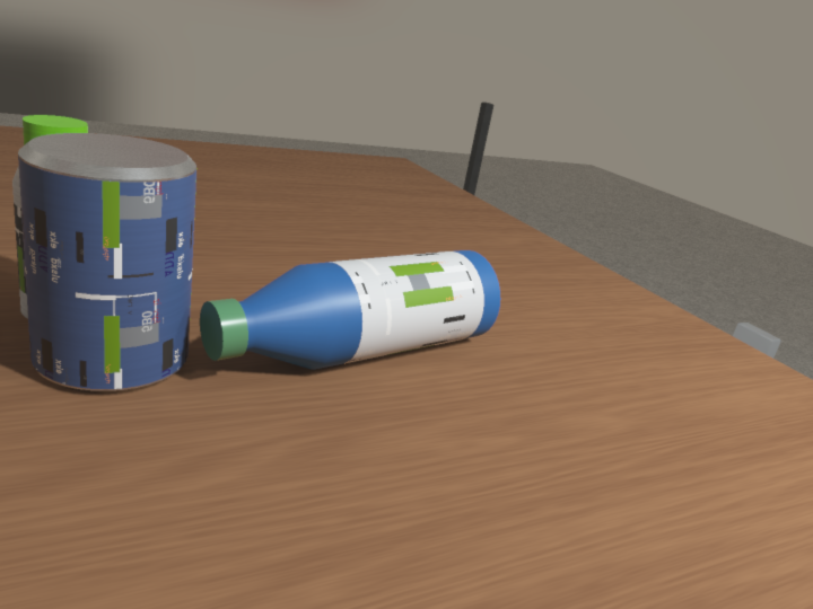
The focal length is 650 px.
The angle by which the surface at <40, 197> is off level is 90 degrees.
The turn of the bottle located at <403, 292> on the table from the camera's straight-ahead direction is 48 degrees.
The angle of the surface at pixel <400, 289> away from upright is 45 degrees.
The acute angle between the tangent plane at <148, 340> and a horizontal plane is 90 degrees.
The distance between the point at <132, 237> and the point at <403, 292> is 15 centimeters.
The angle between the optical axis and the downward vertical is 67 degrees.
